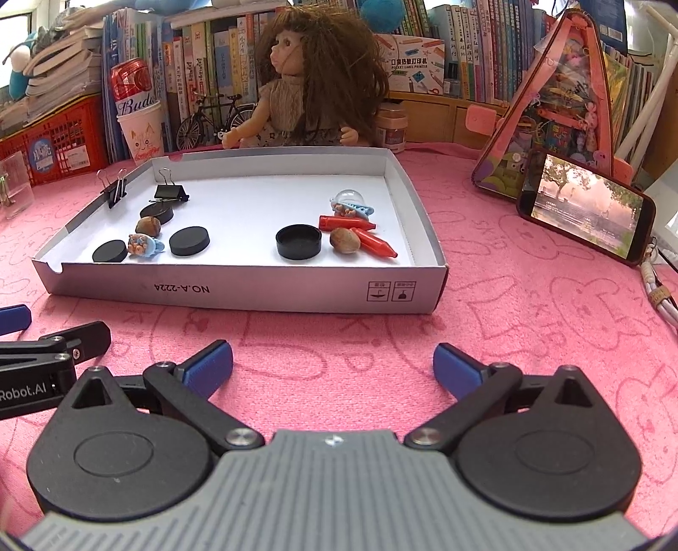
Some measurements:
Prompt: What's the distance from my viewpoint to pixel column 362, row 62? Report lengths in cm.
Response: 32

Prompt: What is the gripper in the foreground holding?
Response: Nothing, its jaws are open and empty.

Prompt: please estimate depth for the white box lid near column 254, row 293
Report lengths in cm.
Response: 17

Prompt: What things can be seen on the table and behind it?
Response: Shallow box, binder clips, black round caps, nuts, red objects, doll, phone, drink can, paper cup, red basket, small bicycle, books

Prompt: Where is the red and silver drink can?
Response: The can is sitting on top of a paper cup, in front of the books on the left.

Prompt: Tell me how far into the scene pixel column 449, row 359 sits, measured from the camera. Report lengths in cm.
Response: 12

